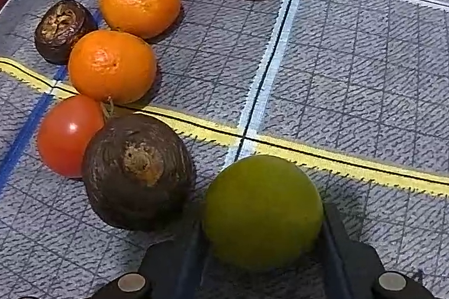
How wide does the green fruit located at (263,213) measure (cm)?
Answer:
3.4 cm
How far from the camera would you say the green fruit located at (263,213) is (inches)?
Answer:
3.8 in
